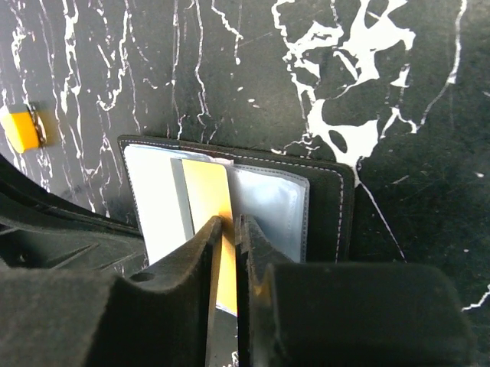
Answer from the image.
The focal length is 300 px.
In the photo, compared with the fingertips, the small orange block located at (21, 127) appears higher.
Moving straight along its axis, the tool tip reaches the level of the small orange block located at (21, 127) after 183 millimetres.
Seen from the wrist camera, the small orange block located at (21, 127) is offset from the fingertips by 237 millimetres to the left.
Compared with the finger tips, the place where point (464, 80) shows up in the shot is higher.
